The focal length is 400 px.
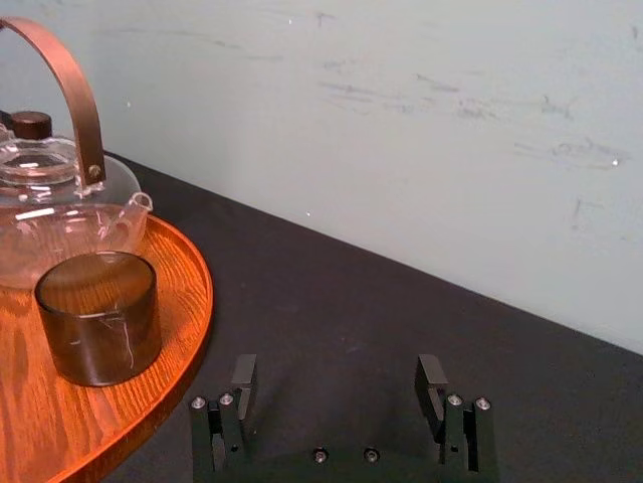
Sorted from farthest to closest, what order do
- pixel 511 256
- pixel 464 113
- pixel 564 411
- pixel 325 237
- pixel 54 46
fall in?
pixel 325 237 → pixel 511 256 → pixel 464 113 → pixel 564 411 → pixel 54 46

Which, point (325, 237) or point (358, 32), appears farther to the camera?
point (325, 237)

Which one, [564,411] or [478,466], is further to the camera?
[564,411]

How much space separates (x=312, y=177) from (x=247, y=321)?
7.52 inches

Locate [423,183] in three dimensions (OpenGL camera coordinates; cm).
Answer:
(9.7, 6.2, -38.5)

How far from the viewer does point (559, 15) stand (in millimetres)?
290

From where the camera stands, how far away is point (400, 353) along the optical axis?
0.31 m

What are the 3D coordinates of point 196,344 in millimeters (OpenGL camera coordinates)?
(-86, -65, -267)

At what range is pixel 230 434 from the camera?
144 millimetres

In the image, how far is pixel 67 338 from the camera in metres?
0.22

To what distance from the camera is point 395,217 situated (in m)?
0.41

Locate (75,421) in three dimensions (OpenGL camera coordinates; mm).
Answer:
(-140, -98, -221)

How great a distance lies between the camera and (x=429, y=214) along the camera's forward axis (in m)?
0.39

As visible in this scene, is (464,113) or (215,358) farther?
(464,113)

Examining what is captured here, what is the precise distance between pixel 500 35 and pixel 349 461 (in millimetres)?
329

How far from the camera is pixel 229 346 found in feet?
0.95

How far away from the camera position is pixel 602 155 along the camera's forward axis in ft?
1.02

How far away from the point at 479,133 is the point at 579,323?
200mm

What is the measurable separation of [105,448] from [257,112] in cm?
35.2

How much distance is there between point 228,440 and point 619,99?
347 mm

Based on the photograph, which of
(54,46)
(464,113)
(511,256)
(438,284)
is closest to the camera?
(54,46)

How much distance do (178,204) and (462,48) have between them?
1.118 ft

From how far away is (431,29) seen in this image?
33.2 centimetres
